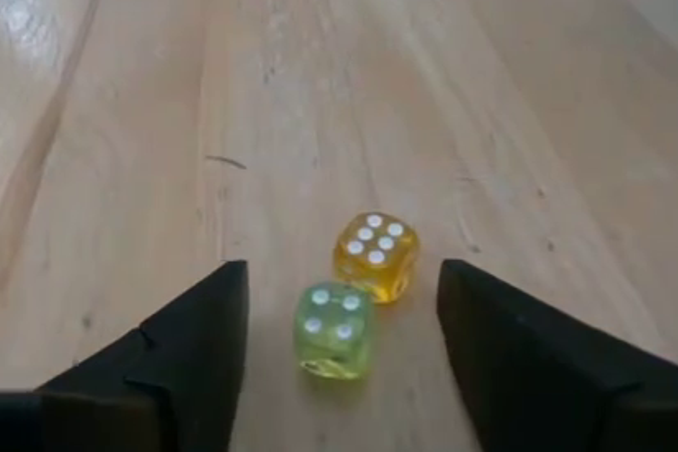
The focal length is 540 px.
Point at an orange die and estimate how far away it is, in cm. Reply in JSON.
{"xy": [378, 244], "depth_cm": 10.9}
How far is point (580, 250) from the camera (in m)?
0.115
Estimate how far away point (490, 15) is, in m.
0.175
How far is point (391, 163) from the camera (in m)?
0.139
